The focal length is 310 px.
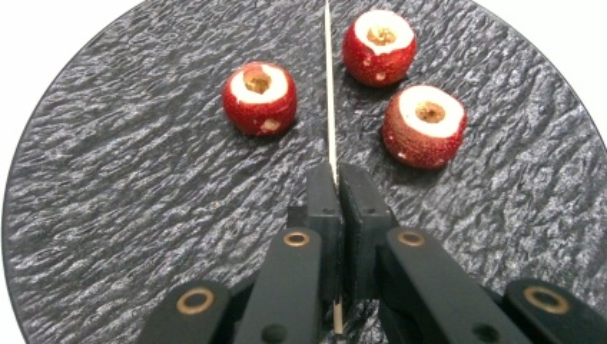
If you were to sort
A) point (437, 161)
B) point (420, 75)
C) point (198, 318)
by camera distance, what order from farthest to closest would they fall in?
point (420, 75), point (437, 161), point (198, 318)

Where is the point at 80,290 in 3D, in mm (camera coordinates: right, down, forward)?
(-63, 34, 88)

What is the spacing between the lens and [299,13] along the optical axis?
15.4 centimetres

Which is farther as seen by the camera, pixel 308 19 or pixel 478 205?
pixel 308 19

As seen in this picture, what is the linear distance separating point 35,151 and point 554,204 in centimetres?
17.9

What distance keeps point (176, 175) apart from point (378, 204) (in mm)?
75

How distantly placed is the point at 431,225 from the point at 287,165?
0.187 feet

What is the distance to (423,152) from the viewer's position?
107 millimetres

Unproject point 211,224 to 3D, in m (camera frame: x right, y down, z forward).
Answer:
(-0.031, 0.018, 0.107)

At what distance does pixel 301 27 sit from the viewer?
5.97 inches

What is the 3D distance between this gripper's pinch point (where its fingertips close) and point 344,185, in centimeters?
2.2

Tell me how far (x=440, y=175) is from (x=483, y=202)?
0.057ft

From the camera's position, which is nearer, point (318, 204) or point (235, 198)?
point (318, 204)

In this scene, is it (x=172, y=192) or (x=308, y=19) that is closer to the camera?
(x=172, y=192)

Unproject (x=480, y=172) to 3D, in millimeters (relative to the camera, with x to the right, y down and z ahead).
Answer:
(67, 1, 116)

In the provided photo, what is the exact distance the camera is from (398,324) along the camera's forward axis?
68mm

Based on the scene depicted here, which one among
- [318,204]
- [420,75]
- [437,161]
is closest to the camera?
[318,204]

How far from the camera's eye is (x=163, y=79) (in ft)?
0.43

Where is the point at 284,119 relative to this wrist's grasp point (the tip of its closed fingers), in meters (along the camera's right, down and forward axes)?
(-0.018, -0.026, 0.007)

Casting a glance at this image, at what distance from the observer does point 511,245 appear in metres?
0.10

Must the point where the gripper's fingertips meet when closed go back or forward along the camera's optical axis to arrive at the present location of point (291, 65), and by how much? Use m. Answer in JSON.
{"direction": "forward", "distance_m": 0.031}

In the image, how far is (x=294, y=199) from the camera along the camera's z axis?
4.39 inches

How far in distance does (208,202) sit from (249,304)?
64mm

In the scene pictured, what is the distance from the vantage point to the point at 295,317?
50 millimetres

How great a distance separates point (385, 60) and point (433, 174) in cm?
4.9

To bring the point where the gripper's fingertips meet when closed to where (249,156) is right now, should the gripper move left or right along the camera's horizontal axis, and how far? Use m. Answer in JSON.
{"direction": "left", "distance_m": 0.031}

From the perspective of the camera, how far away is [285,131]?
0.420ft
